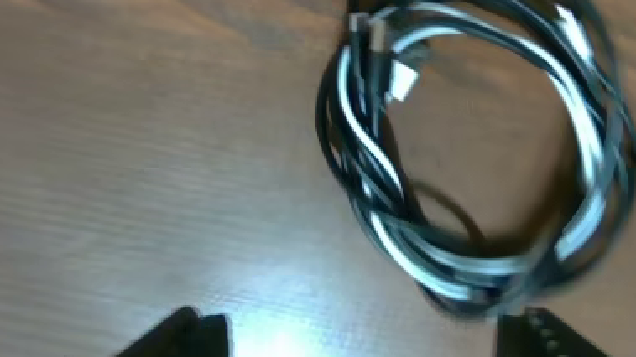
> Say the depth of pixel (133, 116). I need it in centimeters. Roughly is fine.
Close to 24cm.
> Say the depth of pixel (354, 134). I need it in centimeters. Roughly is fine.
Close to 22cm.
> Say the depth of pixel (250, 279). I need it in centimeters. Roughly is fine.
Close to 25cm.
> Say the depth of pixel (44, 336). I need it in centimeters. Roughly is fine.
Close to 26cm.
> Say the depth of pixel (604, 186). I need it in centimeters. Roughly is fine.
Close to 23cm.
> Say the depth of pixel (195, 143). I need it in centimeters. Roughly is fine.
Close to 25cm.
